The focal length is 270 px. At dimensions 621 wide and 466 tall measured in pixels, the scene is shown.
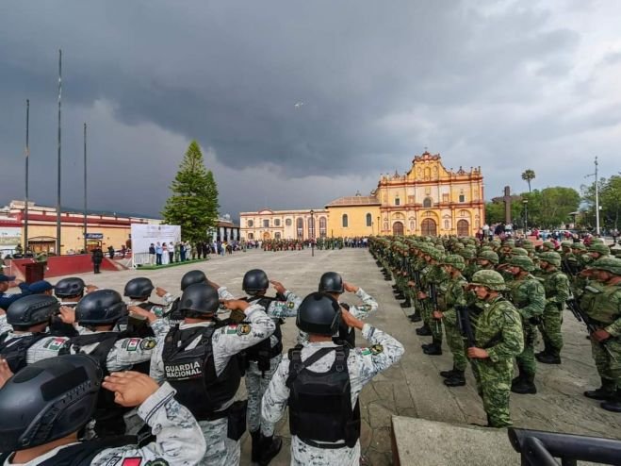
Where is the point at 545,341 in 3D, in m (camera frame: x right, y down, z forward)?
(4.00, 1.84, 4.60)

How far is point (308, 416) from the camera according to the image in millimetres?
1726

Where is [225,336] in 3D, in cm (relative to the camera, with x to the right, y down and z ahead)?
(-58, 71, 184)

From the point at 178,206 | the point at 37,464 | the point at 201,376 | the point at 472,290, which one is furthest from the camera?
the point at 178,206

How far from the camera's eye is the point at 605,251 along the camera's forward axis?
563cm

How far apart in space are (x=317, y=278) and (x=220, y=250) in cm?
2256

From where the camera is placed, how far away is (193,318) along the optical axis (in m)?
2.01

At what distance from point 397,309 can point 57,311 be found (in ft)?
23.4

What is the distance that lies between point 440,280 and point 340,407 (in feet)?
12.8

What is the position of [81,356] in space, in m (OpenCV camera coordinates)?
(-1.00, 0.54, 1.18)

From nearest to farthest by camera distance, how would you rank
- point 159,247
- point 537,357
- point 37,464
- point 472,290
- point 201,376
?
point 37,464, point 201,376, point 472,290, point 537,357, point 159,247

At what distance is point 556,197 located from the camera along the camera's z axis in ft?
214

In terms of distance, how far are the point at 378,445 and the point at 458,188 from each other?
5312 cm

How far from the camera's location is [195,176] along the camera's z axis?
31578 millimetres

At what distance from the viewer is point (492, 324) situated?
9.41ft

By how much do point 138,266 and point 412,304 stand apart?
17944 mm

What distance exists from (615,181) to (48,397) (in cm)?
6680

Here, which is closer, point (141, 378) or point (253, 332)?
point (141, 378)

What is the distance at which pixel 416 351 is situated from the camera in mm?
4938

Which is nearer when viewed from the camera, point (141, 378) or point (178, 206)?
point (141, 378)

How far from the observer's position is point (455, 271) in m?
4.27

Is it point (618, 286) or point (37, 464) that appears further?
point (618, 286)

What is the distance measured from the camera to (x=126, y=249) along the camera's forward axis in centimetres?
3228
